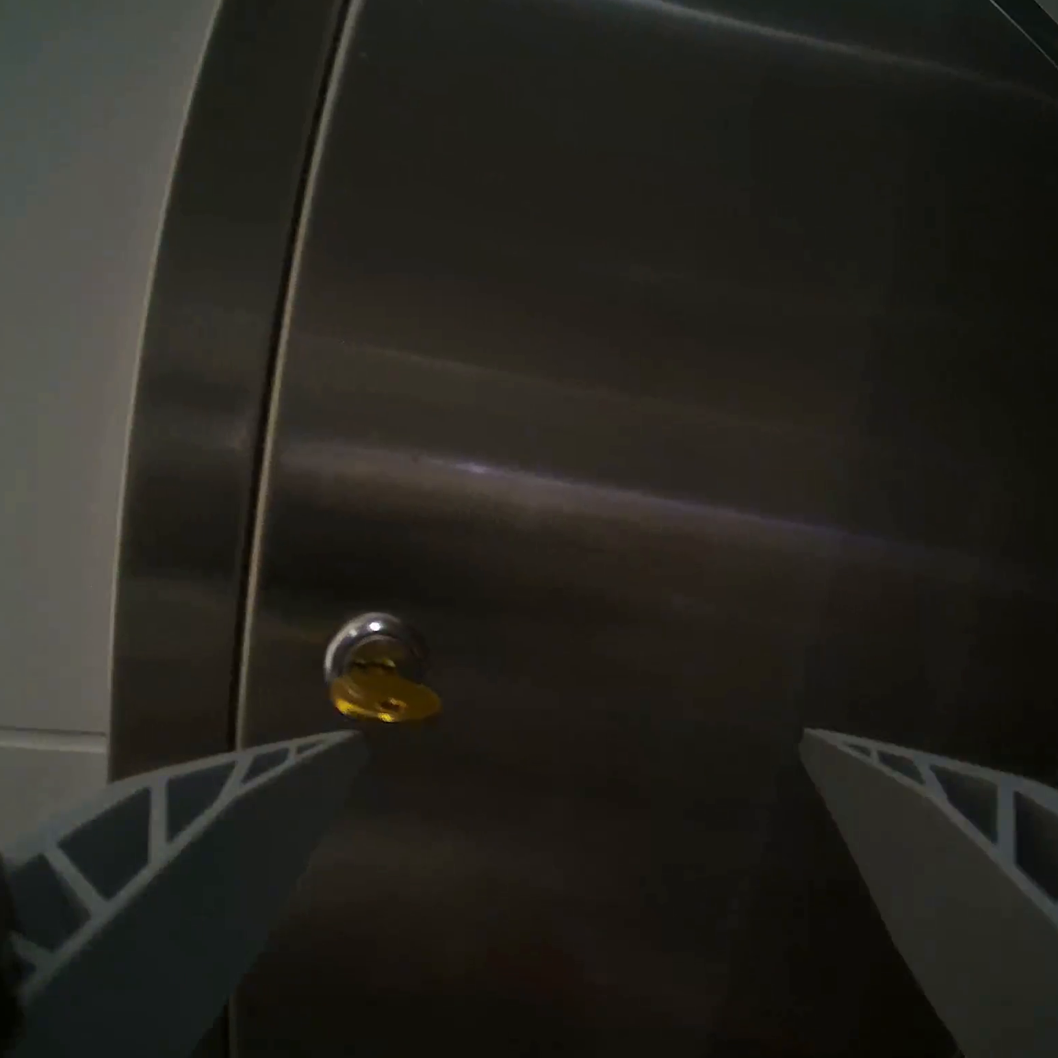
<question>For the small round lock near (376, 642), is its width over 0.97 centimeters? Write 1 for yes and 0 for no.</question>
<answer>1</answer>
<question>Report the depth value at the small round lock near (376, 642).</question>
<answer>It's roughly 15 centimeters from the lens.</answer>
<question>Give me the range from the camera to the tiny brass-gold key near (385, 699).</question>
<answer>Looks like 14 centimeters.</answer>
